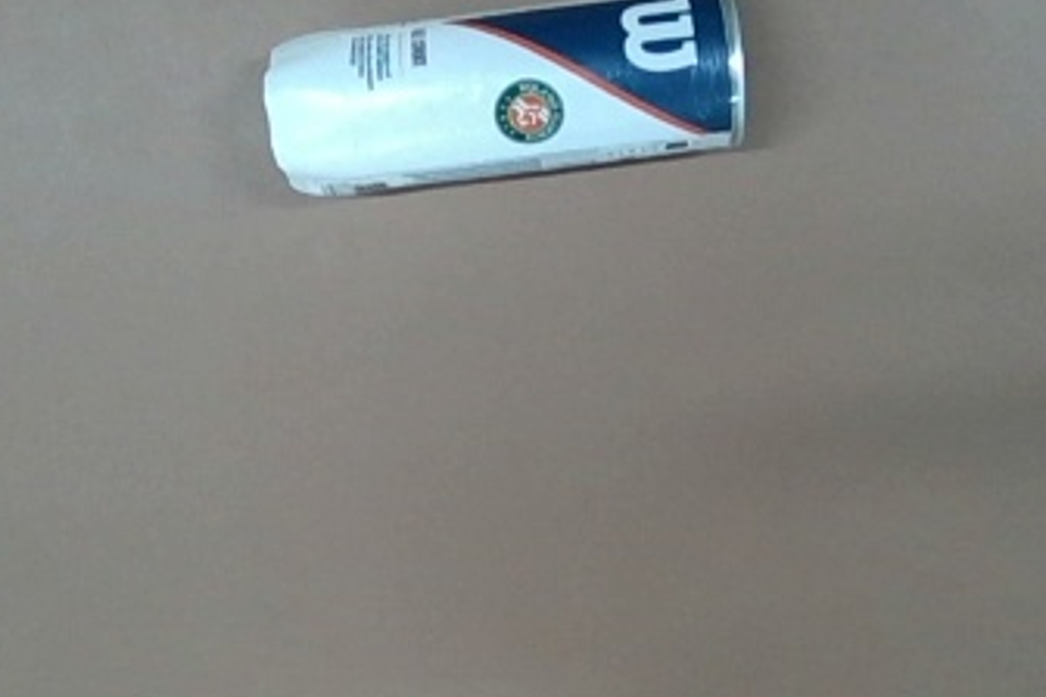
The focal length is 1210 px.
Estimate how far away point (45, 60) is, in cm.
60.1
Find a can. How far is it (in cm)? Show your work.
Pixel: (621, 79)
Edges: (268, 123), (743, 62)
Apparent size = √((743 - 268)² + (123 - 62)²) = 479 px
Real size ≈ 21.0 cm
Distance = focal length · real size / apparent size = 1210 · 21.0 / 479 = 53.0 cm
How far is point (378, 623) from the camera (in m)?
0.65
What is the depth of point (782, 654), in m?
0.64
